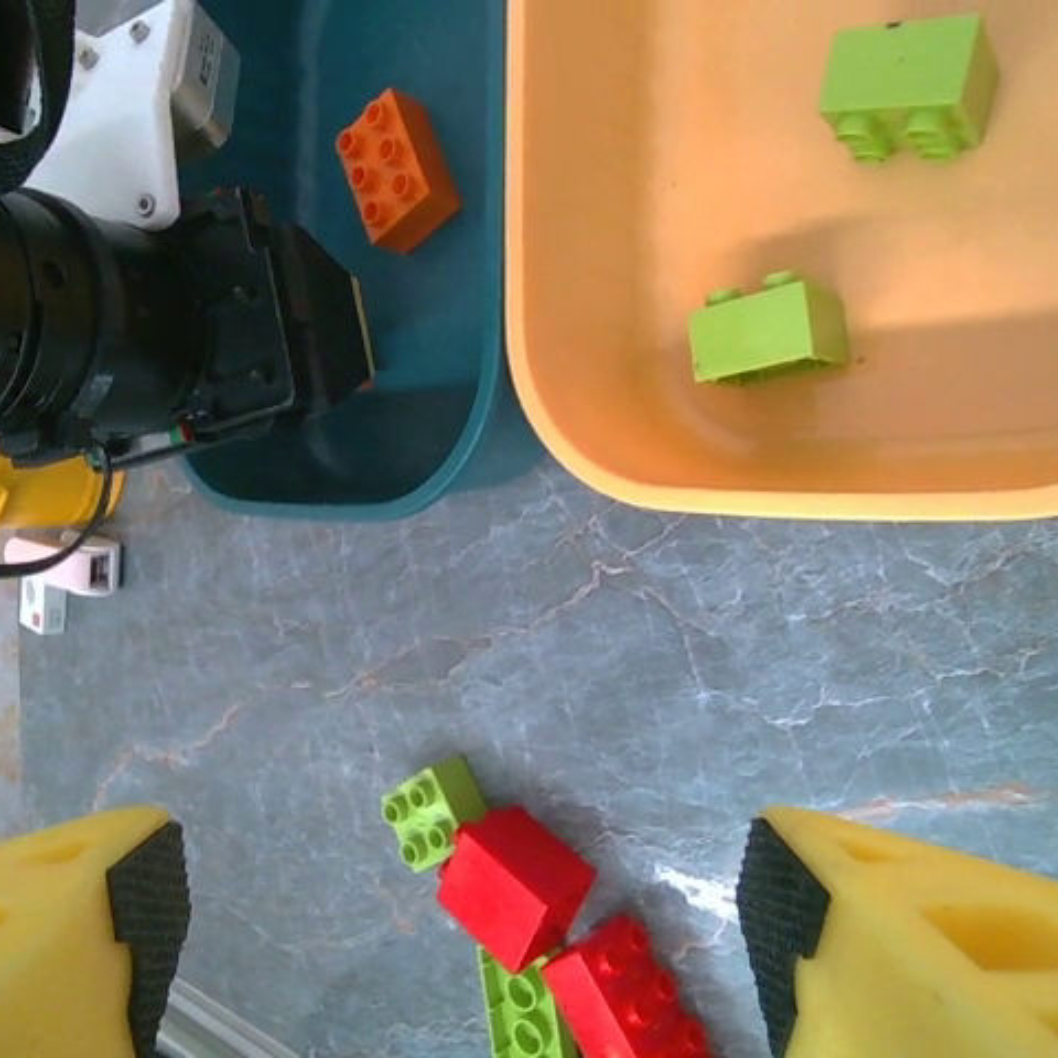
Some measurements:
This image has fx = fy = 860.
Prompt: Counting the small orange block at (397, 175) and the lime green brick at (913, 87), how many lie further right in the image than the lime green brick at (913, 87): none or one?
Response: None

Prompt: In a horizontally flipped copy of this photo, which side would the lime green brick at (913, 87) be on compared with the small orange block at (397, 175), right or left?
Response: Left

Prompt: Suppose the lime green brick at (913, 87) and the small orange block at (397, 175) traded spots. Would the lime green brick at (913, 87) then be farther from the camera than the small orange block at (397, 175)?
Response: Yes

